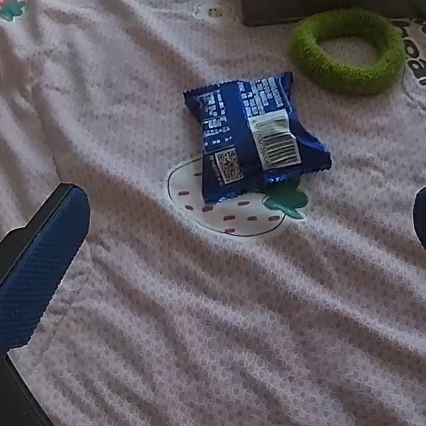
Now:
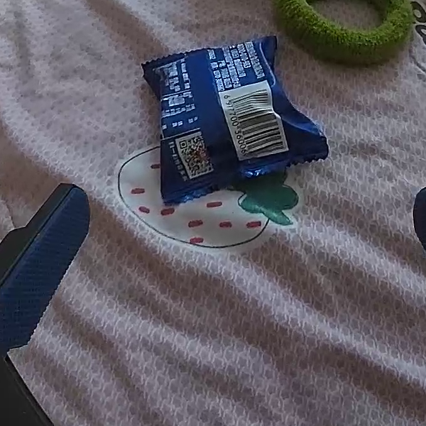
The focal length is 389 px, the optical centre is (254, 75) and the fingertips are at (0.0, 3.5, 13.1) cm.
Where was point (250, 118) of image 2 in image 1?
[272, 138]
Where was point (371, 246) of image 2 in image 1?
[363, 237]
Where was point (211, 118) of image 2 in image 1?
[242, 137]
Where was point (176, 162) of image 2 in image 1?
[214, 171]
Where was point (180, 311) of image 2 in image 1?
[216, 285]
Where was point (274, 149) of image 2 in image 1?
[290, 161]
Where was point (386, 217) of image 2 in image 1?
[375, 215]
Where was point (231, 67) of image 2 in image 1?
[257, 98]
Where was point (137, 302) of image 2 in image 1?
[183, 278]
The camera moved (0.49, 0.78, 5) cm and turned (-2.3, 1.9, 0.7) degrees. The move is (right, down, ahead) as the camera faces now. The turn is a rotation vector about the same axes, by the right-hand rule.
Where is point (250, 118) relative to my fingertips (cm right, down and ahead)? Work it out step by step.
Match in image 1: (272, 138)
Lens distortion: small
With the camera's turn undone = (272, 138) rotated by (2.3, -1.9, -0.7) degrees = (260, 122)
Disparity in x = 260 - 250 = 10 px
Pixels from centre = 260 - 254 = 6 px
Depth = (focal length * move right - pixels from centre * move ahead) / disparity = (389 * 0.49 - 6 * 5) / 10 = (190.61 - 30) / 10 = 160.61 / 10 = 16.1 cm
Right of the camera = (x - centre x) * depth / focal length = (250 - 254) * 16.1 / 389 = -0.2 cm
Down from the camera = (y - centre y) * depth / focal length = (118 - 75) * 16.1 / 389 = 1.8 cm
Offset = (right, down, depth) - fingertips = (-0.2, 1.8, 16.1) - (0.0, 3.5, 13.1) = (-0.2, -1.7, 3.0) cm
Between the fingers? no
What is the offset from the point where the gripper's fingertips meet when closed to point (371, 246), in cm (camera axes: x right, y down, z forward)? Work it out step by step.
Match in image 1: (363, 237)
Lens distortion: too large to triangulate
Depth by eye ~ 13.9 cm
Right of the camera ~ 4.6 cm
Down from the camera ~ 6.8 cm
Offset = (right, down, depth) - fingertips = (4.6, 6.8, 13.9) - (0.0, 3.5, 13.1) = (4.6, 3.3, 0.8) cm
Between the fingers? no
